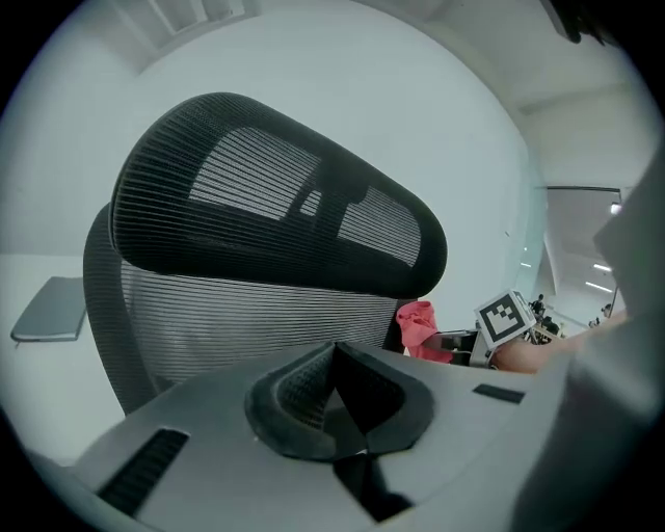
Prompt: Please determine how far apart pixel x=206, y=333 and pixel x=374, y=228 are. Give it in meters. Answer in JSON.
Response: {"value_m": 0.239}

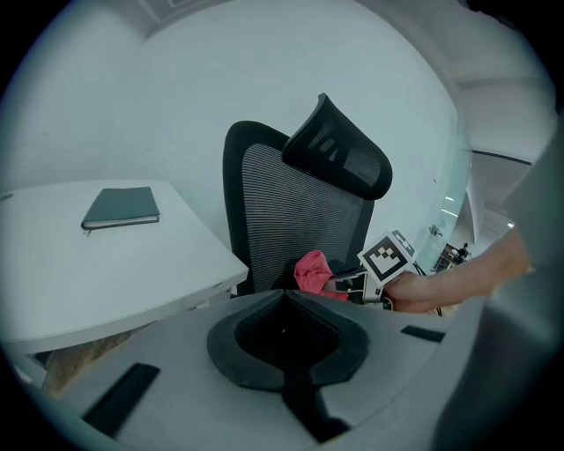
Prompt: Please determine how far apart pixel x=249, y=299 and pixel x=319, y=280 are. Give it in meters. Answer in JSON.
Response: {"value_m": 0.216}

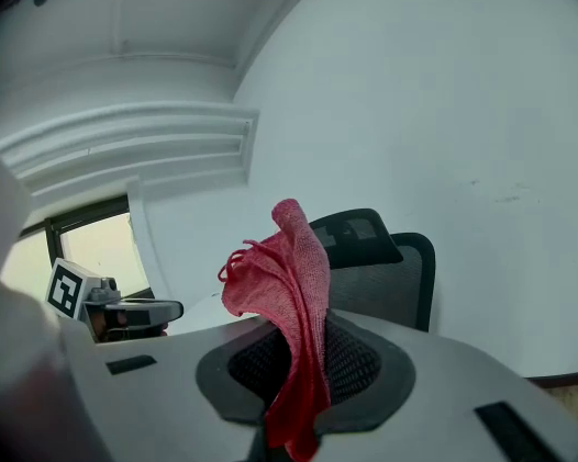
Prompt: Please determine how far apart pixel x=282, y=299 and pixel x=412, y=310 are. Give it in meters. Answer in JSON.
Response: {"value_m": 0.523}

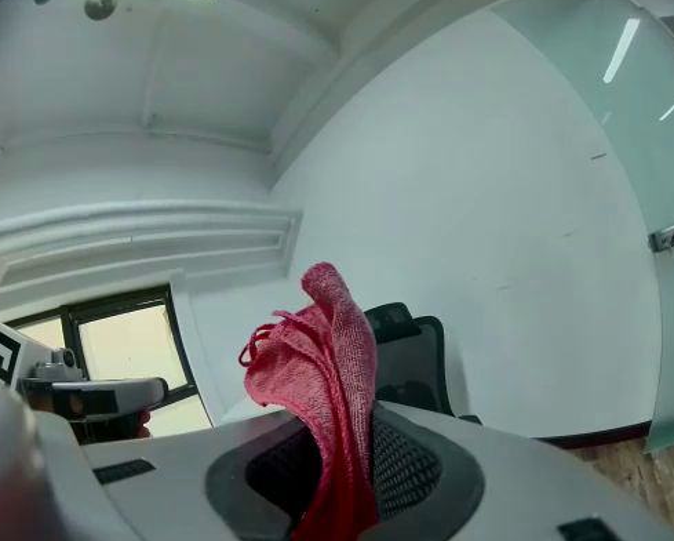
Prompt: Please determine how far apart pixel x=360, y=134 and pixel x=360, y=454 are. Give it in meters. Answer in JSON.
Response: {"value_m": 1.673}

